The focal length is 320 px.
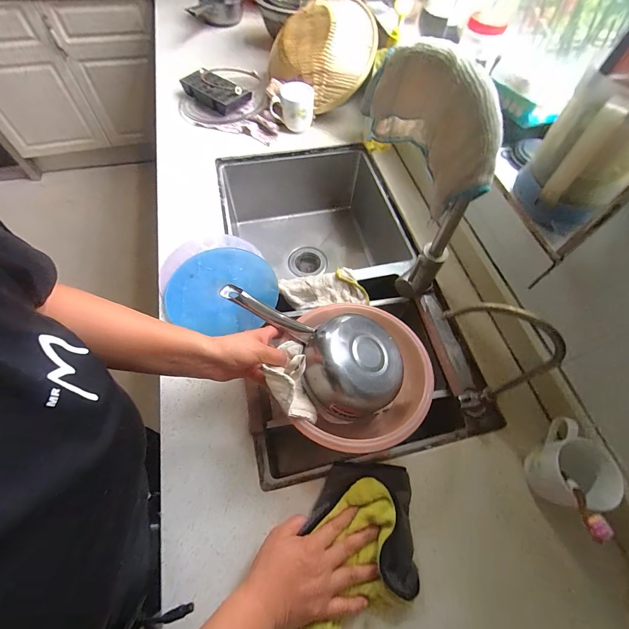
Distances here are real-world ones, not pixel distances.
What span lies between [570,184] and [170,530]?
0.681m

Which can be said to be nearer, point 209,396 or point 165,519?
point 165,519

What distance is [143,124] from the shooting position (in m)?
1.520

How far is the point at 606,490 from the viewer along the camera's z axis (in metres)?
0.369

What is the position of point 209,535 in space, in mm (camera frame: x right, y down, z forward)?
(-136, 285, 409)

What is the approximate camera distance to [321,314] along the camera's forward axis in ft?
1.663

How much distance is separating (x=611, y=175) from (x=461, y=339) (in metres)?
0.299

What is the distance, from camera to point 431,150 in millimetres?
415

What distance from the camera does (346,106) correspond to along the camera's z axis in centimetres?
78.5

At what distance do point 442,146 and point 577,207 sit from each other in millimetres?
197

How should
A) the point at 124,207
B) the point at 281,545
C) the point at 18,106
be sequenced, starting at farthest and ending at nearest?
the point at 124,207 > the point at 18,106 > the point at 281,545

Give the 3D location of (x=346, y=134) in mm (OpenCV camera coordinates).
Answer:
(82, -466, 818)

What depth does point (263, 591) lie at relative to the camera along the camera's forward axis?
0.334m

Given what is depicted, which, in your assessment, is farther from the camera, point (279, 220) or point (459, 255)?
point (279, 220)

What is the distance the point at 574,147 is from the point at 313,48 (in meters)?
0.644

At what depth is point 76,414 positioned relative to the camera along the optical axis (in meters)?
0.214

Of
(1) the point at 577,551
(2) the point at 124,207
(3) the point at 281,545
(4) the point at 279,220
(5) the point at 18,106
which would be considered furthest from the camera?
(2) the point at 124,207

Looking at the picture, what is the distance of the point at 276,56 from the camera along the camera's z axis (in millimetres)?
797

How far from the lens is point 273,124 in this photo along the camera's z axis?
0.787m

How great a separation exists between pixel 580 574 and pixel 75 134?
2.174m

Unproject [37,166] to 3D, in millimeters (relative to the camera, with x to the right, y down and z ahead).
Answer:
(-1357, -728, 1552)

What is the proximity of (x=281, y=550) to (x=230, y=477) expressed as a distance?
0.121 meters
